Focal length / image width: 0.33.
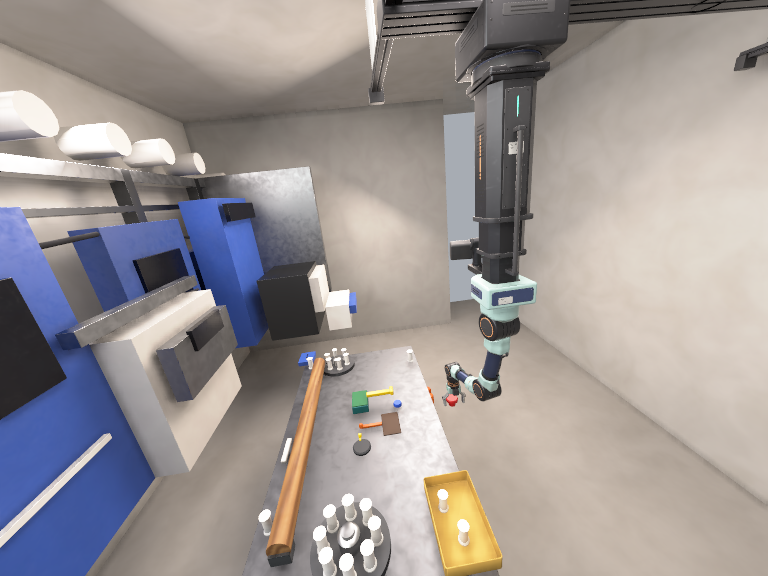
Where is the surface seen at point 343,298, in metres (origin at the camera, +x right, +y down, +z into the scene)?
(-0.432, 0.112, 2.963)

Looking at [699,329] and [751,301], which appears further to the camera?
[699,329]

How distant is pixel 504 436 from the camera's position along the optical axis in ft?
7.465

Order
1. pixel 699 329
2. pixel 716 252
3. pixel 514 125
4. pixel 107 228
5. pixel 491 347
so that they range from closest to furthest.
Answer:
1. pixel 514 125
2. pixel 491 347
3. pixel 107 228
4. pixel 716 252
5. pixel 699 329

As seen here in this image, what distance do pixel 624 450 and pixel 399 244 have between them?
298.5 cm

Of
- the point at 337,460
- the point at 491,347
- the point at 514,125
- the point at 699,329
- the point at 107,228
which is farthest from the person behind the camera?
the point at 699,329

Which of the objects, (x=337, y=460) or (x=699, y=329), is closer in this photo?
(x=337, y=460)

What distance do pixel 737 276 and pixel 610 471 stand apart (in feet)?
4.787

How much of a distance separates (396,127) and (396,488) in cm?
359.0

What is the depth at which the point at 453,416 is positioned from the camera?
2532mm

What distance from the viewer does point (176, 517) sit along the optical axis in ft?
6.370

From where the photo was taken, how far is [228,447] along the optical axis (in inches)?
97.40

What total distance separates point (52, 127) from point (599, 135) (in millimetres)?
3639

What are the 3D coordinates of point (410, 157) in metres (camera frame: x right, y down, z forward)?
(0.336, -1.655, 3.524)

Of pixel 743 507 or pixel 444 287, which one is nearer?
pixel 743 507

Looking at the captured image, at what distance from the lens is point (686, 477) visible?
183.1 cm

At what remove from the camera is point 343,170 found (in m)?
3.492

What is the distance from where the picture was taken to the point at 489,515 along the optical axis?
1745 mm

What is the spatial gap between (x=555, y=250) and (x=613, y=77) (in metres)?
1.561

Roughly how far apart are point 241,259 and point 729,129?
353.2cm

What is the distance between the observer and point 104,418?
121.1 cm

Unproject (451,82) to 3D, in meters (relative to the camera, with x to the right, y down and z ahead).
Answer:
(0.699, -2.128, 2.877)

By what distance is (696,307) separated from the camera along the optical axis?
1.857 m
